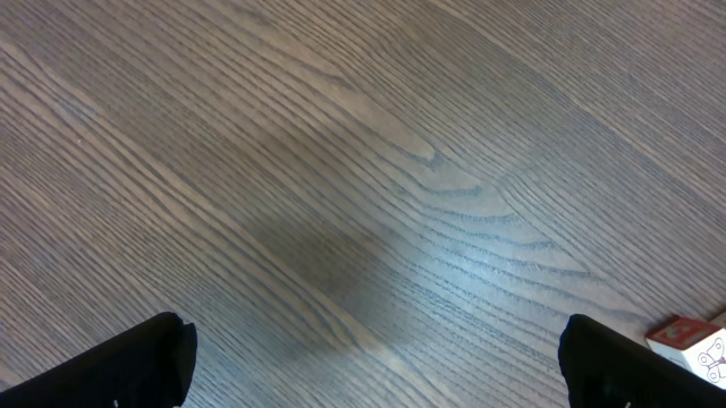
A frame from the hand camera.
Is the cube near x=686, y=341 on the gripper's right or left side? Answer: right
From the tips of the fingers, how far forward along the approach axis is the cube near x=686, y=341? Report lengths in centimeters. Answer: approx. 9.4 cm
